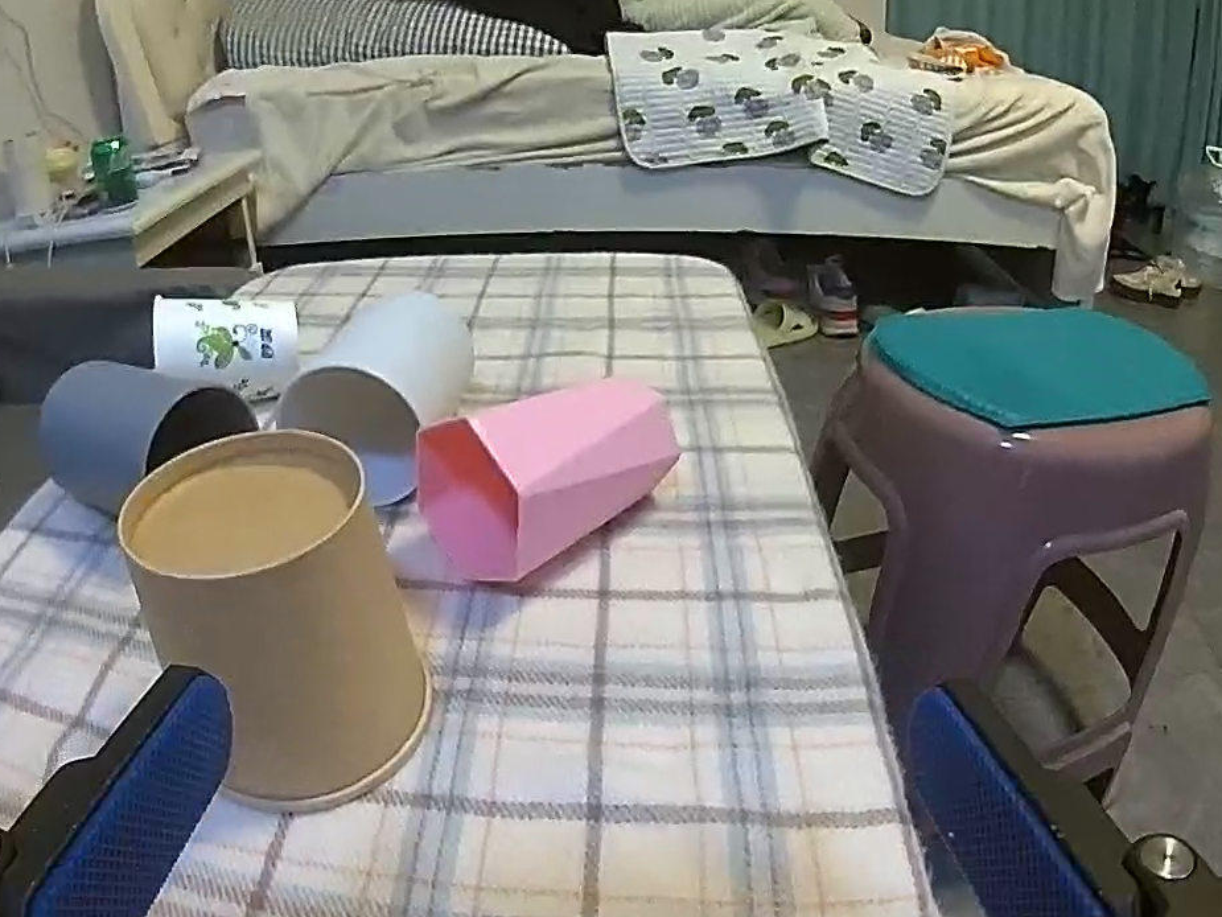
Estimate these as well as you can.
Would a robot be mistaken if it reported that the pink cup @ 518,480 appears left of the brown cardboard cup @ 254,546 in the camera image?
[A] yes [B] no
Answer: A
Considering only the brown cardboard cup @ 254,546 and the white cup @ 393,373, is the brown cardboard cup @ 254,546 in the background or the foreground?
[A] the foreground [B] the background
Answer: A
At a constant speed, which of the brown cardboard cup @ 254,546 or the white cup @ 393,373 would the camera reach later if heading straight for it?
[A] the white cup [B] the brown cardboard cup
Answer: A
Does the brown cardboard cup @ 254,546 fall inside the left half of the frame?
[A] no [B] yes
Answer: B
